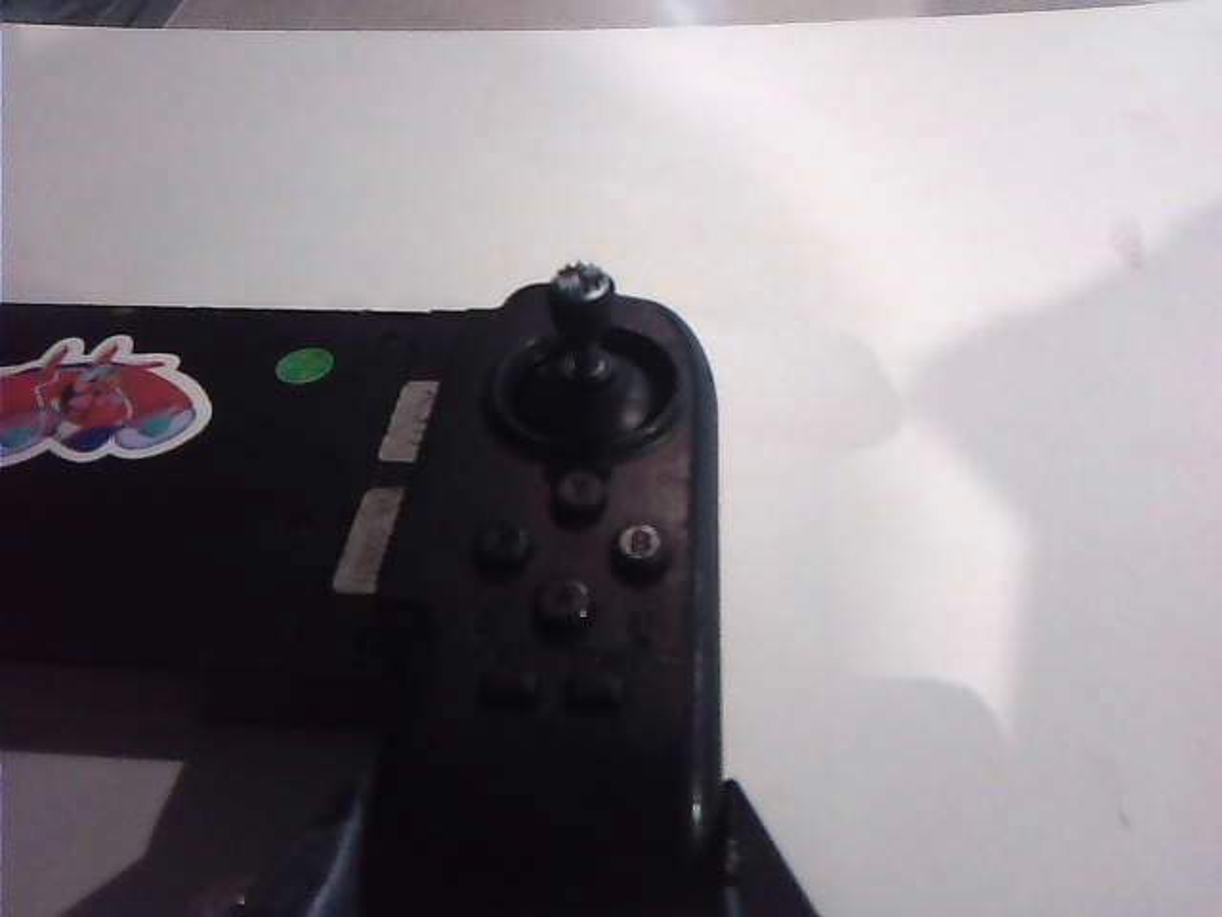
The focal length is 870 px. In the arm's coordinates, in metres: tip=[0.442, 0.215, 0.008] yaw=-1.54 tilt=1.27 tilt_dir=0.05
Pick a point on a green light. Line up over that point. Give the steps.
Green light: at (308, 363)
Where the gripper would land: (540, 793)
Offset right in the picture ≈ -0.050 m
Offset up in the picture ≈ 0.079 m
Picture right, in the arm's axes = (cos(yaw), sin(yaw)) = (cos(-1.54), sin(-1.54)) = (0.031, -1.000)
Picture up, in the arm's axes = (-sin(yaw), cos(yaw)) = (1.000, 0.031)
Move = offset right × picture right + offset up × picture up = -0.050 × (0.031, -1.000) + 0.079 × (1.000, 0.031) = (0.077, 0.052) m
Goal = tip + move = (0.442, 0.215) + (0.077, 0.052) = (0.519, 0.267) m
Distance to move = √(0.077² + 0.052²) = 0.093 m
Lined up before moving (within 0.02 m)? 0.093 ≥ 0.02, so no
